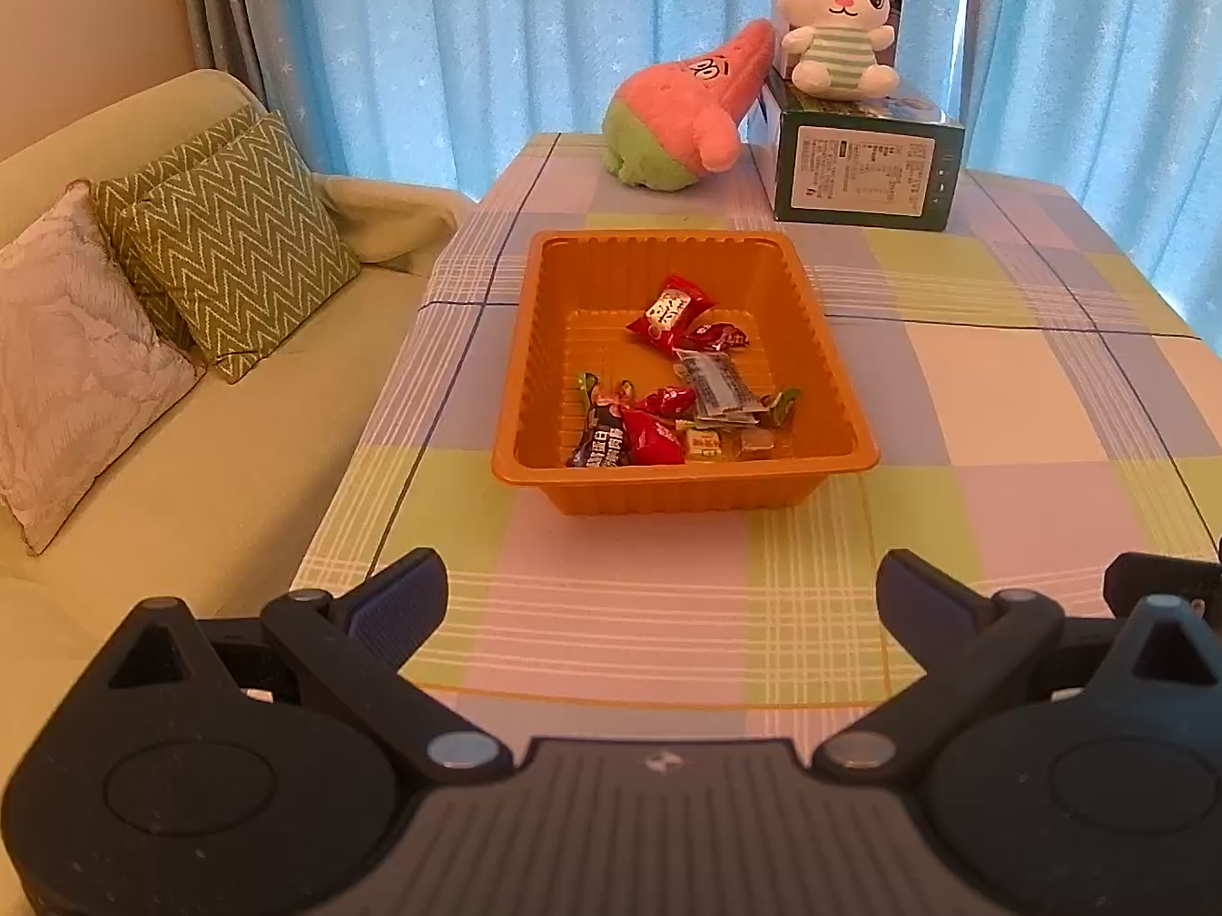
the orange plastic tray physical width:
21.3 cm
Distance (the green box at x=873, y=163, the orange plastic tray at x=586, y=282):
34.3 cm
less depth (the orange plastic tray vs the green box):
the orange plastic tray
